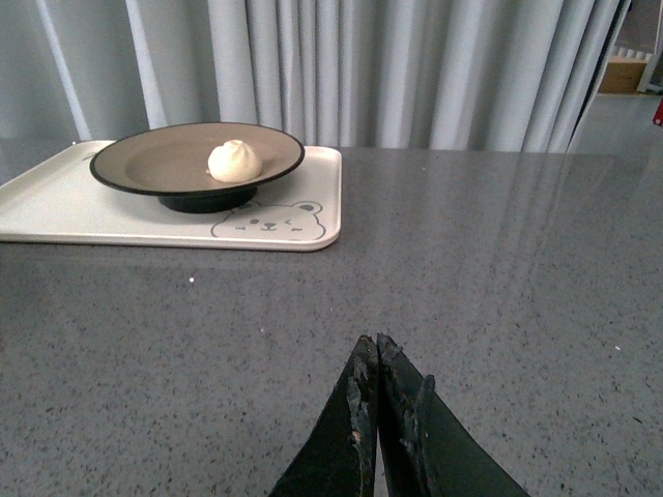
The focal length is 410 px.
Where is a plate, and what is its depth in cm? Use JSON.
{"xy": [160, 163], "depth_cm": 49.2}
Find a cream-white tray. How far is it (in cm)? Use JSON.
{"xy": [54, 202], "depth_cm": 46.7}
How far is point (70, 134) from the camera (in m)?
0.688
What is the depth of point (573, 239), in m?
0.416
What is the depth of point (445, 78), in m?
0.614
